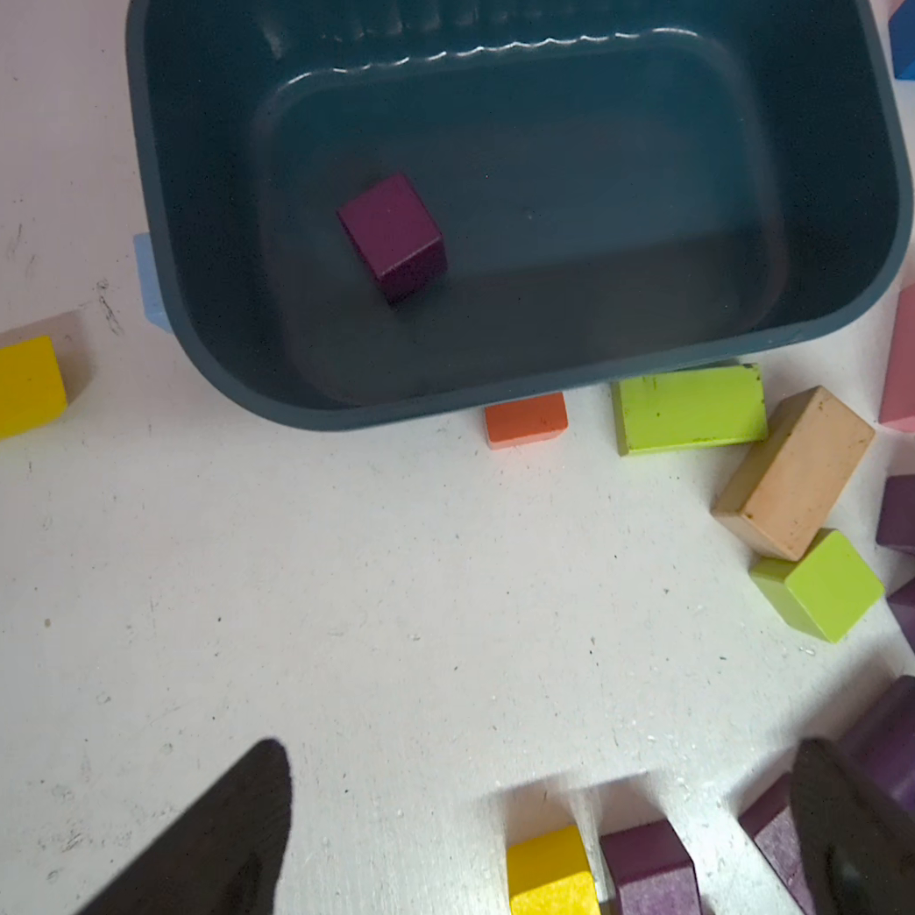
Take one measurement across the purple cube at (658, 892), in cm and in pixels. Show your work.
Physical size: about 3.0 cm
Opposite edges: (614, 904), (697, 883)
Size in pixels = sqrt((697 - 614)^2 + (904 - 883)^2) = 86 px
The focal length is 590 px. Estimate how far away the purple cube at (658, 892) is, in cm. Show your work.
Distance from the camera = focal length * physical size / size in pixels = 590 * 3.0 / 86 = 20.6 cm
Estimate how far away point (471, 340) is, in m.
0.240
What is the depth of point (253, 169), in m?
0.234
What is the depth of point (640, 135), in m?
0.256
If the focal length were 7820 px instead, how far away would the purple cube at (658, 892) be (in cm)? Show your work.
Distance from the camera = focal length * physical size / size in pixels = 7820 * 3.0 / 86 = 272.8 cm
